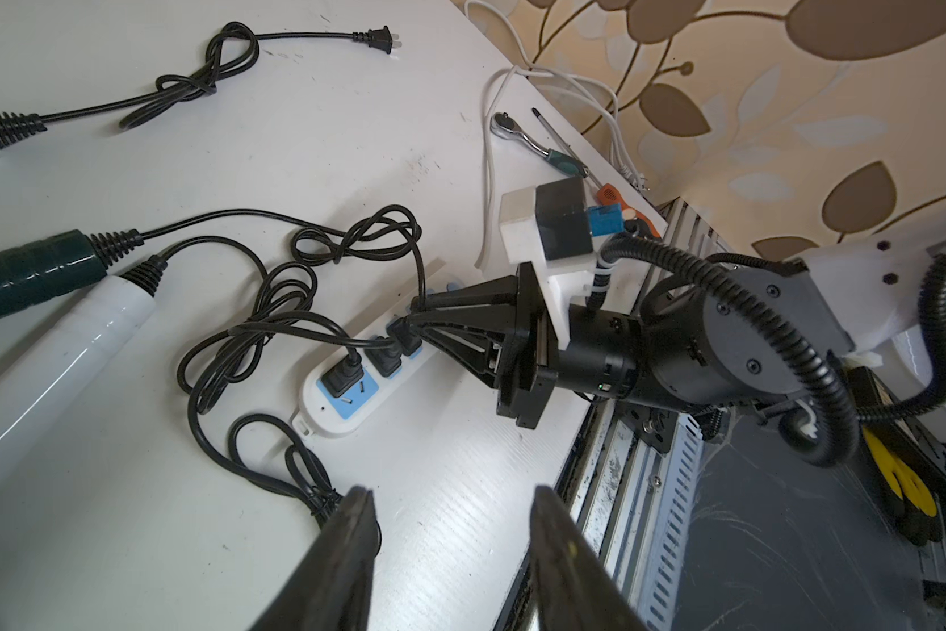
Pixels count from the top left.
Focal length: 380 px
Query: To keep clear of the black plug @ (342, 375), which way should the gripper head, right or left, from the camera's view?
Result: right
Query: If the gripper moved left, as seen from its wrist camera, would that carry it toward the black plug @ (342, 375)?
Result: yes
